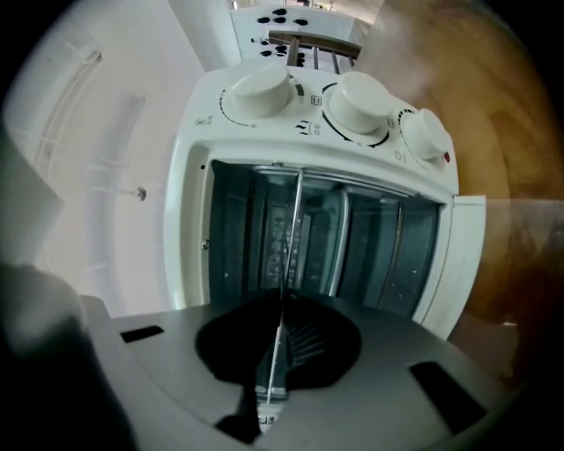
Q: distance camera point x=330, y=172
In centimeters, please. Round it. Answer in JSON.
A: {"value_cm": 9}
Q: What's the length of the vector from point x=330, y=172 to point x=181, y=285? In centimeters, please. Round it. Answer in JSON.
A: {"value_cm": 13}
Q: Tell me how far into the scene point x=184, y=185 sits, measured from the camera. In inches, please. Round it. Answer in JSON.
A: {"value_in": 3}
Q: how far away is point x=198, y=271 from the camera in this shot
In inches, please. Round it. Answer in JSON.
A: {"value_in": 3}
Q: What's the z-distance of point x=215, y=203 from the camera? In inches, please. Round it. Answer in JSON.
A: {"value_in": 4}
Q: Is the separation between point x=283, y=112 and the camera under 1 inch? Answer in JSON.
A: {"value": false}
